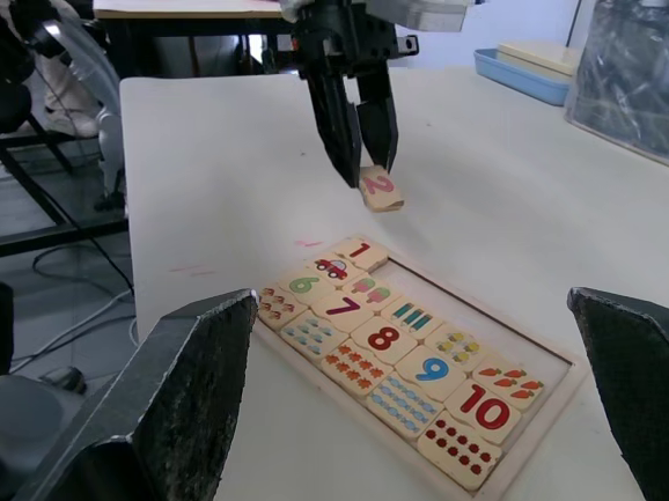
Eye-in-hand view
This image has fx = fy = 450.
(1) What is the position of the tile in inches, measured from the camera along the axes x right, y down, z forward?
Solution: (1.2, 2.1, 10.2)
